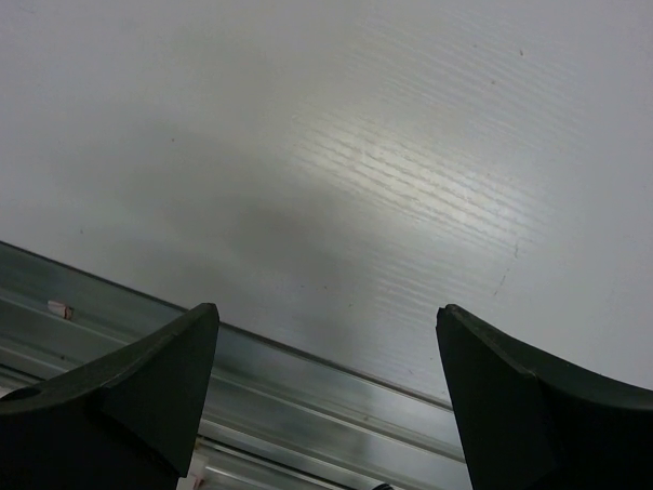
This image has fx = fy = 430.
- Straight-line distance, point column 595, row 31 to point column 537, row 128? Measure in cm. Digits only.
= 5.4
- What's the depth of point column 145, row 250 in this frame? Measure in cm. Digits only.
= 22.6
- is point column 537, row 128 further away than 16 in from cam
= nope
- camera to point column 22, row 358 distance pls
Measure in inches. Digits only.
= 9.3
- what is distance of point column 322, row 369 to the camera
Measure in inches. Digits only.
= 9.3
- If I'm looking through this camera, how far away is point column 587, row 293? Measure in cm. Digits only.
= 22.9
